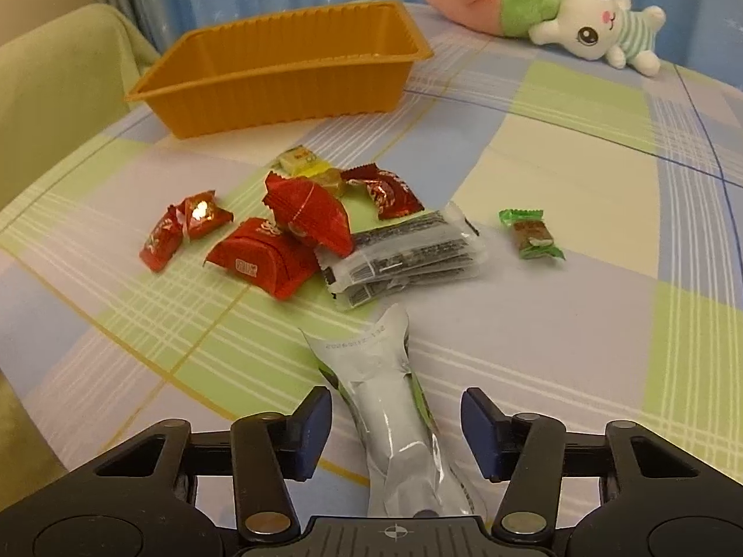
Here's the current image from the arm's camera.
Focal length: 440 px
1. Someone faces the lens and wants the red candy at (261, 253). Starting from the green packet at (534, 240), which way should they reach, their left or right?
right
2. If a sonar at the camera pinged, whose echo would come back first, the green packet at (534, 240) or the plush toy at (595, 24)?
the green packet
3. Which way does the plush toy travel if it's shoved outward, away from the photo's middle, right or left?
right
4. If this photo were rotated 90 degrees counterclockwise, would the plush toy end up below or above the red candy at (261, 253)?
above
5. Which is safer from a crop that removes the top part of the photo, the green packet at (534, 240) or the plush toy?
the green packet
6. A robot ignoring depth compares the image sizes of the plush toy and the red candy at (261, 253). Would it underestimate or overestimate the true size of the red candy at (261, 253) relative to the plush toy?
overestimate
